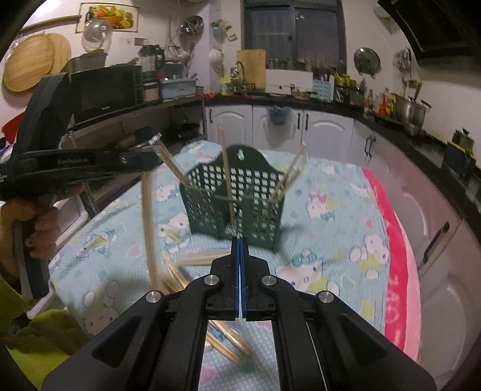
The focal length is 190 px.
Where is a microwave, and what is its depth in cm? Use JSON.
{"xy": [101, 91], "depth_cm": 59.5}
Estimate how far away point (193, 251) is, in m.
0.321
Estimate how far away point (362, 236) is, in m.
0.323
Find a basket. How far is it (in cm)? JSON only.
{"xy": [254, 180], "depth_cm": 33.7}
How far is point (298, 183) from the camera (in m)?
0.513
